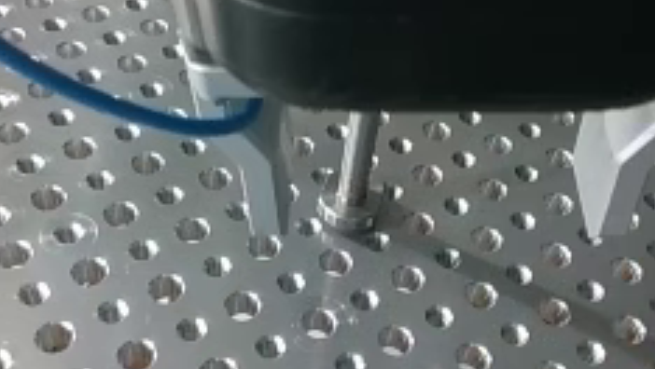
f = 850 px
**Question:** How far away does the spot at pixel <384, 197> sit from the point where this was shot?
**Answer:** It's roughly 247 millimeters from the lens.

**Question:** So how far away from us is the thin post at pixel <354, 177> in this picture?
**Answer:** That's 231 millimeters.

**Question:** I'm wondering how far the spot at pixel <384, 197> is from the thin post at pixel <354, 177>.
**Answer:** It's about 20 millimeters.

